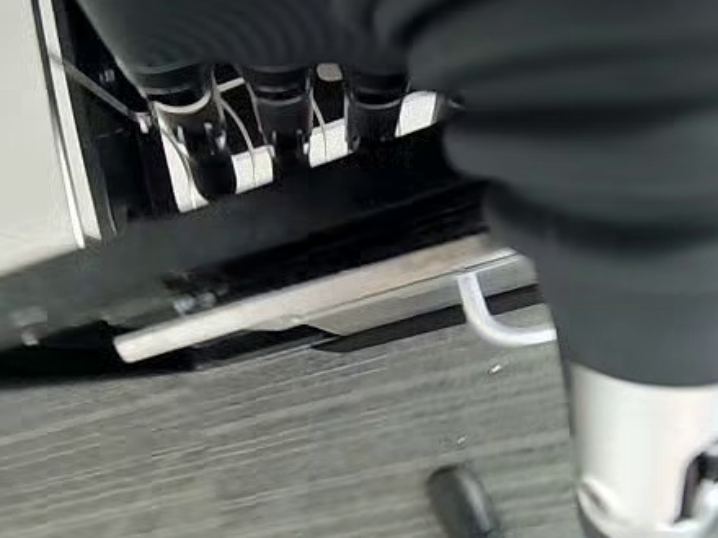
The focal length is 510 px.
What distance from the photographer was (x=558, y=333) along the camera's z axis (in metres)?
0.07

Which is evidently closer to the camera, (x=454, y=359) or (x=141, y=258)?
(x=141, y=258)

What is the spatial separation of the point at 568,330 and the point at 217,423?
2.391 feet

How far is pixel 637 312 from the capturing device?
0.203 feet

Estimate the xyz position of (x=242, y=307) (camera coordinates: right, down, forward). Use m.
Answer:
(-0.031, 0.010, 0.135)

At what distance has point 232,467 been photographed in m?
0.71

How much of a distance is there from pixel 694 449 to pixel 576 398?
0.02 metres

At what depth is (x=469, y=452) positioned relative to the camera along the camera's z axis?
2.067ft

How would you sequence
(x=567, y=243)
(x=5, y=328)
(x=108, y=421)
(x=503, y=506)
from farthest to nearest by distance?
(x=108, y=421) → (x=503, y=506) → (x=5, y=328) → (x=567, y=243)

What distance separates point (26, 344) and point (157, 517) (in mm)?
701

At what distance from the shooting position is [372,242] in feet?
0.40

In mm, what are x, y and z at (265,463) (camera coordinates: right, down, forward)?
(-135, 277, 699)

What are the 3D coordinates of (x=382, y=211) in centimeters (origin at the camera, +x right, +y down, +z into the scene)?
(0.5, -1.3, 11.6)

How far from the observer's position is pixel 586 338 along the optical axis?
6.8 centimetres

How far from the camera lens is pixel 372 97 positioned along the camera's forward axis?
0.14m

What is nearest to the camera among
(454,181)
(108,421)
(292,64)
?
(292,64)

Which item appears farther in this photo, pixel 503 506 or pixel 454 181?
pixel 503 506

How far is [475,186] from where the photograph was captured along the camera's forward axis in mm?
114

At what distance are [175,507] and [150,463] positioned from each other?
76 millimetres

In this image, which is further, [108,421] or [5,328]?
[108,421]

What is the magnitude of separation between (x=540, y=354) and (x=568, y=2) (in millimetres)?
624

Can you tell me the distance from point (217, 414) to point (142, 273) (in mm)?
644

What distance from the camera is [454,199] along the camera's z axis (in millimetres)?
119
